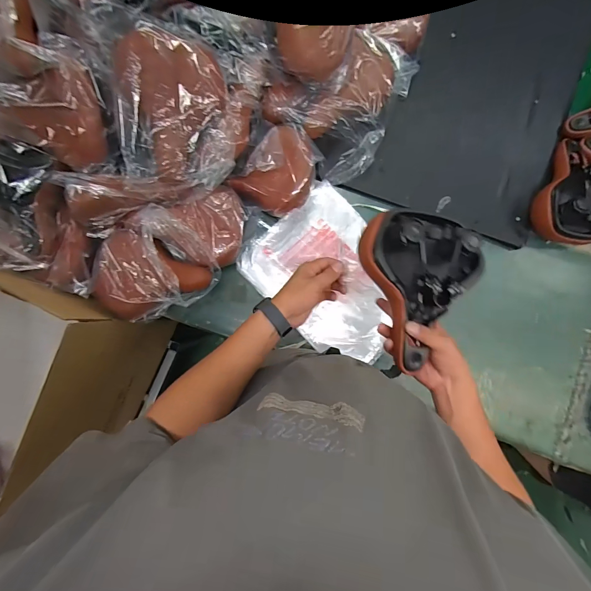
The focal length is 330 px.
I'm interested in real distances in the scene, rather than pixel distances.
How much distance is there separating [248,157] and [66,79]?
12.83 inches

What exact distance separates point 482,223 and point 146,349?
0.967m

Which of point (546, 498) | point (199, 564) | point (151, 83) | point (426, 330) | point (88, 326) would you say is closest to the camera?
point (199, 564)

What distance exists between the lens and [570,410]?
0.763 m

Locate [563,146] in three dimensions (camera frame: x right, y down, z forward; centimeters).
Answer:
(65.0, -36.3, 79.0)

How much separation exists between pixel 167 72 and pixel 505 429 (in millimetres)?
1004

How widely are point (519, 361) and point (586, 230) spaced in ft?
1.099

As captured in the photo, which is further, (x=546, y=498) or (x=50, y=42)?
(x=546, y=498)

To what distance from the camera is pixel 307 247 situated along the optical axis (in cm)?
80.8

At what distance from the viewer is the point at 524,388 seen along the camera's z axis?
76.9 centimetres

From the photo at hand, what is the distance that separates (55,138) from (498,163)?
93.5cm

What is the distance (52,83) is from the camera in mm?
537

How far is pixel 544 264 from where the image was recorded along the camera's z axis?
79.4cm

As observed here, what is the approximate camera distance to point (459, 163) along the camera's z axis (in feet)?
2.581

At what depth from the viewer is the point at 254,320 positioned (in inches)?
19.09

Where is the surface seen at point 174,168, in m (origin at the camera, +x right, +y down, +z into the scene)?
(-0.210, -0.219, 0.563)

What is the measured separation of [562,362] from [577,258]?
0.839 ft

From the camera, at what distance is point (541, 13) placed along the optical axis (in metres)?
0.776

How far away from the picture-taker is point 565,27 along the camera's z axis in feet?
2.534

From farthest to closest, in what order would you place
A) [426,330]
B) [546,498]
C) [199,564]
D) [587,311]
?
1. [546,498]
2. [587,311]
3. [426,330]
4. [199,564]

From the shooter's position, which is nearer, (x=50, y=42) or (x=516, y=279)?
(x=50, y=42)

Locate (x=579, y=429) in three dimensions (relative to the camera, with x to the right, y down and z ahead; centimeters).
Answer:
(66.1, 31.3, 75.7)

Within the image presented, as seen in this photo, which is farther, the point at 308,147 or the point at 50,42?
the point at 308,147
